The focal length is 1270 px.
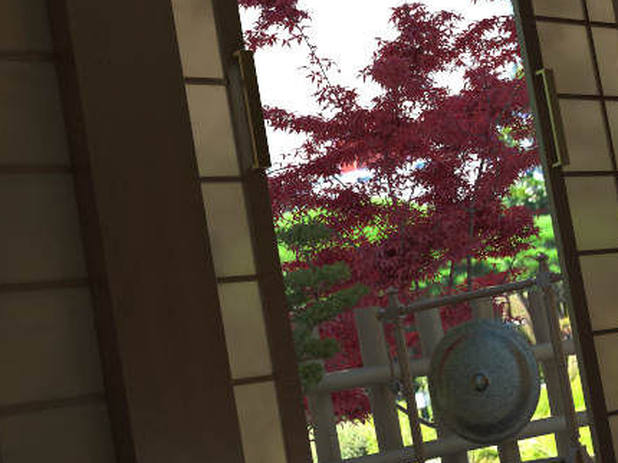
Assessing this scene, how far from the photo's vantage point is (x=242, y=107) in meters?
3.25

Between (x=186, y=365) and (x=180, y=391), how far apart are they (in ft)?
0.19

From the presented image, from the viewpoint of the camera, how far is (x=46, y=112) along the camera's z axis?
2.83m

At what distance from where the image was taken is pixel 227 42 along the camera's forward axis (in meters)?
3.27

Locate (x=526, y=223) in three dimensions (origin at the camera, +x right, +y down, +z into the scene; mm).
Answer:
(1453, -54, 8438)

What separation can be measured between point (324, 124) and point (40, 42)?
511cm

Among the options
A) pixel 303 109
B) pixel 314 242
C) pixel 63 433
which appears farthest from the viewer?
pixel 303 109

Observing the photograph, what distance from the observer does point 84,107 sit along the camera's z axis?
2.78 m

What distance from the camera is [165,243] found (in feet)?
9.24

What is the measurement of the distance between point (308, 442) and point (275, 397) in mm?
140

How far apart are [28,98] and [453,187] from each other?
220 inches

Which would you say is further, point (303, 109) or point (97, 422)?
point (303, 109)

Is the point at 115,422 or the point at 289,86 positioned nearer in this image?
the point at 115,422

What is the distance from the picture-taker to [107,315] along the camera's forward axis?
2.73 meters

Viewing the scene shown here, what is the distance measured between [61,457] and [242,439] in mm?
519

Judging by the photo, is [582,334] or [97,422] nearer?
[97,422]

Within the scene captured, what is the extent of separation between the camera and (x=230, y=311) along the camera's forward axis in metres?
3.11

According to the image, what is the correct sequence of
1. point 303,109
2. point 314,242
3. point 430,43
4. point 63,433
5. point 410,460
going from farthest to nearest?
point 303,109 > point 430,43 > point 410,460 > point 314,242 > point 63,433

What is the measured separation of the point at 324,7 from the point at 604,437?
7651 millimetres

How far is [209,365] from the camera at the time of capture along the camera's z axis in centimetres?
281

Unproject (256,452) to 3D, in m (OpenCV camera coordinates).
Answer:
(-0.13, 0.53, 3.06)

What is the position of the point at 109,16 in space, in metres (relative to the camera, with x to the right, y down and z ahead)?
(-0.43, -0.47, 2.87)

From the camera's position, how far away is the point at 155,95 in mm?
2887
